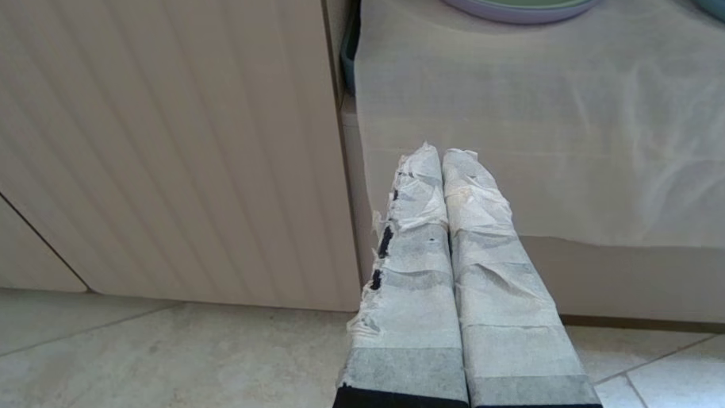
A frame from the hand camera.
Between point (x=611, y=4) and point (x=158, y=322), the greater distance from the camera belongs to point (x=158, y=322).
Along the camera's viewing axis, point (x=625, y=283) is 653 mm out.
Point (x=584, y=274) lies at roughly 648 mm from the camera.
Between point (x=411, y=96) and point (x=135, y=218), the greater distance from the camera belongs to point (x=135, y=218).
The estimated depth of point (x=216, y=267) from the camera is 701 mm.
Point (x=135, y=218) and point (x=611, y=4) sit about 561 mm from each other.
